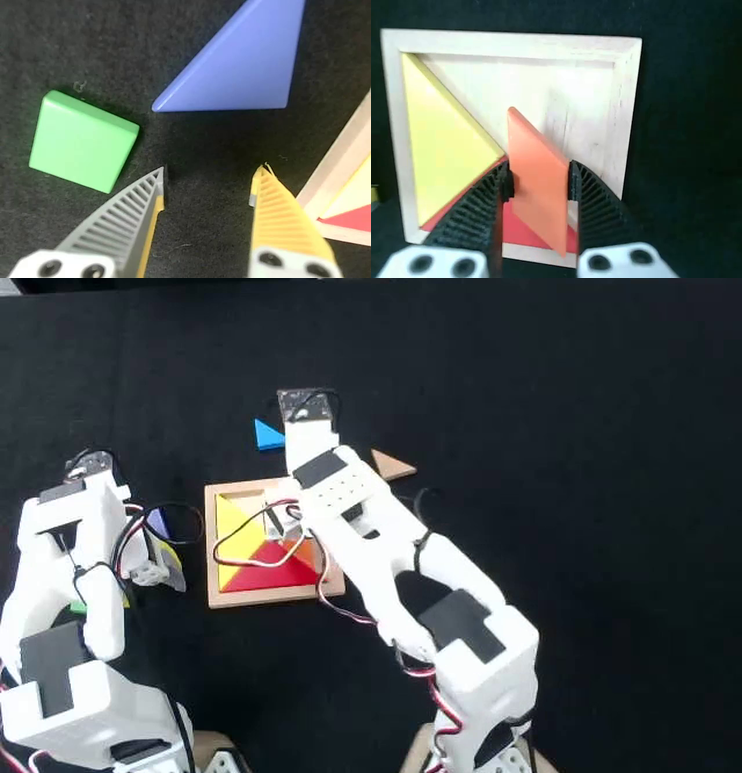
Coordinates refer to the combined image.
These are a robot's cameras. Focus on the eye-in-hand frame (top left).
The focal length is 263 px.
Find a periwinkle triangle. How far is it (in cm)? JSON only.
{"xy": [243, 64], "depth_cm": 8.3}
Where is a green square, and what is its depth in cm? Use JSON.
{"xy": [82, 141], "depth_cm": 10.2}
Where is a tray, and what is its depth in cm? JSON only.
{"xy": [342, 168], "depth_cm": 11.2}
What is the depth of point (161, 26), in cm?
8.7
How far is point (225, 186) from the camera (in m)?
0.12
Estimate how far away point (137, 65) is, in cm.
9.4
